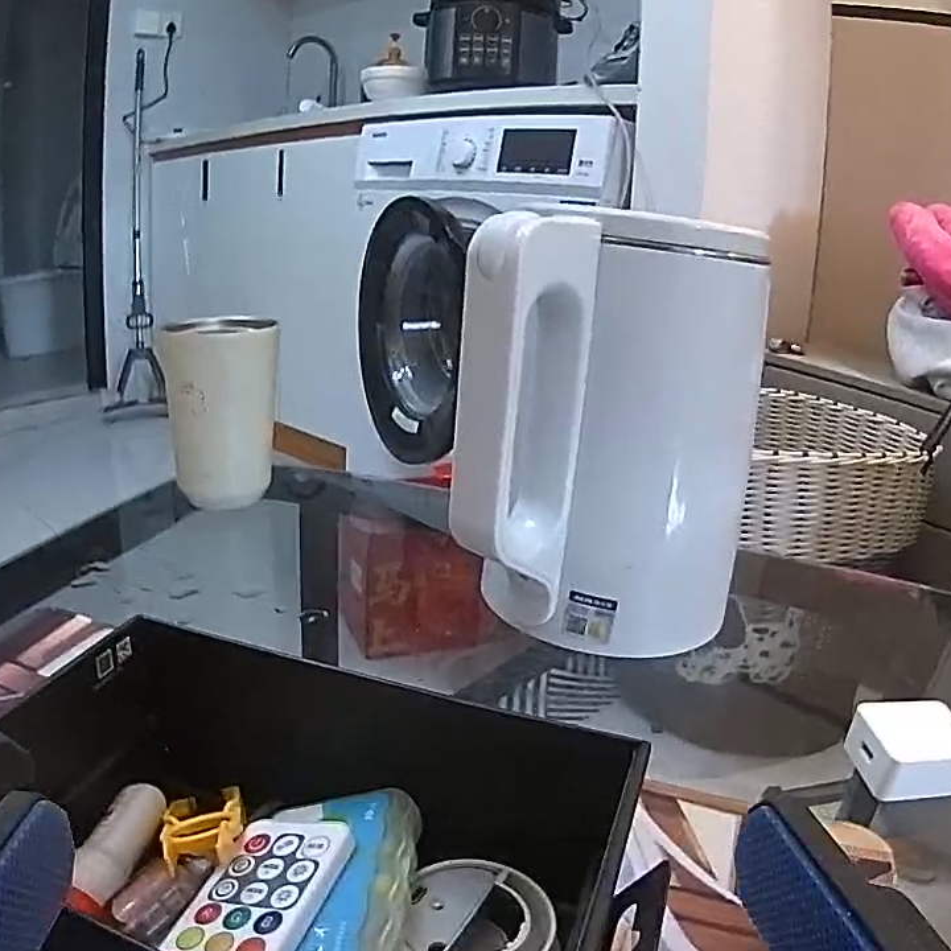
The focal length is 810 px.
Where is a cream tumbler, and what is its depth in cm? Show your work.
Location: (217, 362)
Edge pixels: (168, 413), (274, 413)
Apparent size = 274 - 168 = 106 px
Actual size ≈ 7.4 cm
Depth = focal length · actual size / apparent size = 810 · 7.4 / 106 = 56.5 cm
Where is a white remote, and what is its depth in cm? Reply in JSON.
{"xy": [246, 922], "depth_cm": 20.4}
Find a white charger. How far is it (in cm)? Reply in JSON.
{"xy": [913, 749], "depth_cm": 29.8}
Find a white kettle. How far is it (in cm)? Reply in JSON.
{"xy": [613, 332], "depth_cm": 35.1}
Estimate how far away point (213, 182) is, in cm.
204.5
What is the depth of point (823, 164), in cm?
129.8
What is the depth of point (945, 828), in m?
0.280
